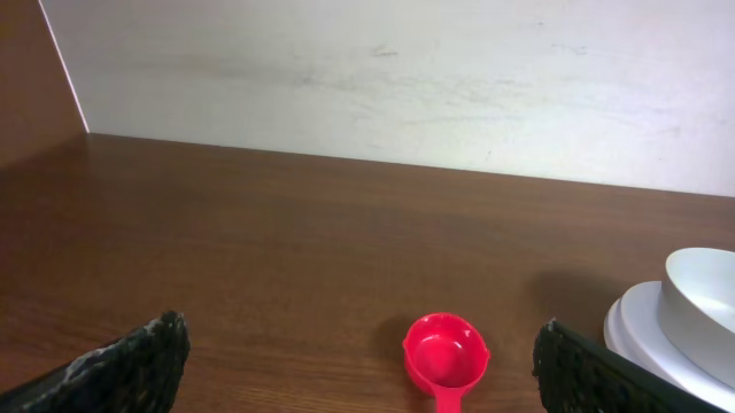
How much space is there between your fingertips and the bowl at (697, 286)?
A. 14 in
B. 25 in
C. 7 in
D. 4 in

A.

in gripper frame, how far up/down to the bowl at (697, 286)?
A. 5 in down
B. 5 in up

A.

